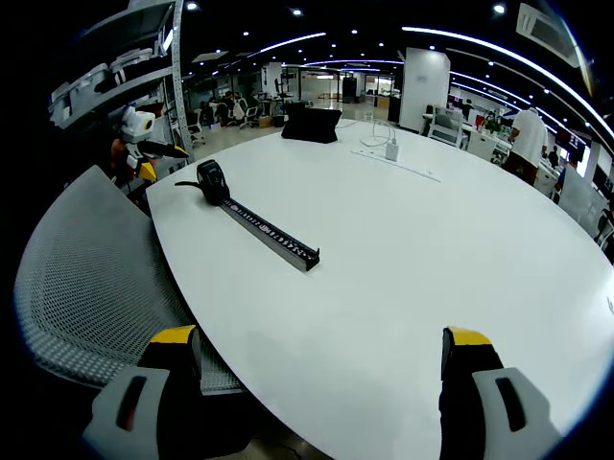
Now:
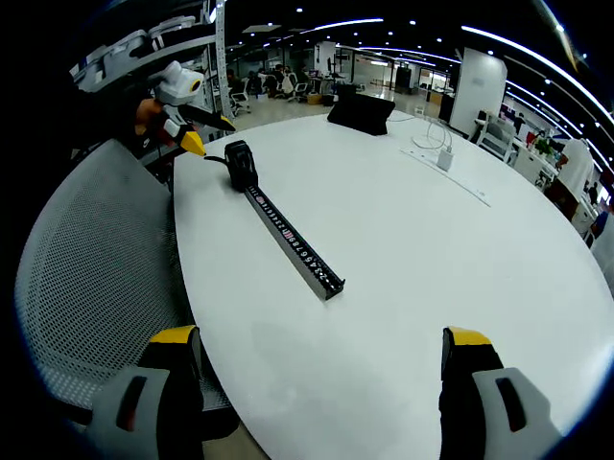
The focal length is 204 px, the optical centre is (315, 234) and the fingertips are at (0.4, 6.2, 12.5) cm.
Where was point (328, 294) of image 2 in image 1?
[308, 266]
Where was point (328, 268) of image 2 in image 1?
[303, 245]
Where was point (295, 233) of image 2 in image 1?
[269, 226]
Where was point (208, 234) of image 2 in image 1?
[193, 242]
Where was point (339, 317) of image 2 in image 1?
[321, 283]
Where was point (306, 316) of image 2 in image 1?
[290, 289]
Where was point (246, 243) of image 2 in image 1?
[228, 243]
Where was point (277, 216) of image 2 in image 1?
[252, 216]
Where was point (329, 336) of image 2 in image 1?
[316, 299]
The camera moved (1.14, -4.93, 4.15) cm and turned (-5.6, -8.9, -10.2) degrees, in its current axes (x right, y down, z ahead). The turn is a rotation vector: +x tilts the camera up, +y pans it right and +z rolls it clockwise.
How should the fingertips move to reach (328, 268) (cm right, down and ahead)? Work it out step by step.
Same point in image 1: (303, 245)
Lens distortion: small
Without the rotation = (303, 245) rotated by (5.6, 8.9, 10.2) degrees = (335, 226)
Shift in y = 226 - 268 = -42 px
Pixels from centre = 226 - 234 = -8 px
Depth = (focal length * move down - pixels from centre * move ahead) / shift = (204 * (-4.93) - (-8) * 4.15) / (-42) = (-1005.72 - (-33.2)) / (-42) = -972.52 / (-42) = 23.2 cm
Right of the camera = (x - centre x) * depth / focal length = (328 - 315) * 23.2 / 204 = 1.5 cm
Down from the camera = (y - centre y) * depth / focal length = (268 - 234) * 23.2 / 204 = 3.9 cm
Offset = (right, down, depth) - fingertips = (1.5, 3.9, 23.2) - (0.4, 6.2, 12.5) = (1.1, -2.3, 10.7) cm
Between the fingers? no
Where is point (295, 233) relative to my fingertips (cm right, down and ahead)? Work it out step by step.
Same point in image 1: (269, 226)
Lens distortion: small
Without the rotation = (269, 226) rotated by (5.6, 8.9, 10.2) degrees = (305, 201)
Shift in y = 201 - 233 = -32 px
Pixels from centre = 201 - 234 = -33 px
Depth = (focal length * move down - pixels from centre * move ahead) / shift = (204 * (-4.93) - (-33) * 4.15) / (-32) = (-1005.72 - (-136.95)) / (-32) = -868.77 / (-32) = 27.1 cm
Right of the camera = (x - centre x) * depth / focal length = (295 - 315) * 27.1 / 204 = -2.7 cm
Down from the camera = (y - centre y) * depth / focal length = (233 - 234) * 27.1 / 204 = -0.1 cm
Offset = (right, down, depth) - fingertips = (-2.7, -0.1, 27.1) - (0.4, 6.2, 12.5) = (-3.1, -6.3, 14.6) cm
Between the fingers? no
